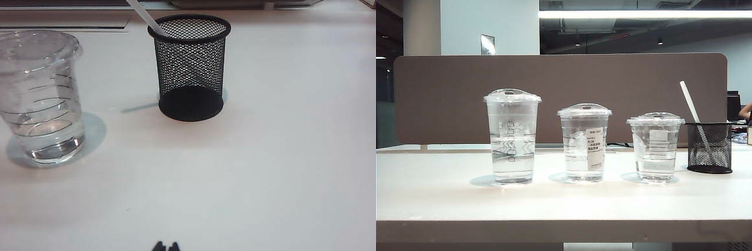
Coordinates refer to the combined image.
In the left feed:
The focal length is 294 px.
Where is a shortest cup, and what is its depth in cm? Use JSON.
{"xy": [37, 92], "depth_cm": 24.3}
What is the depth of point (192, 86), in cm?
34.6
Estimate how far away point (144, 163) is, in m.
0.298
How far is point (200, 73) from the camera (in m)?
0.335
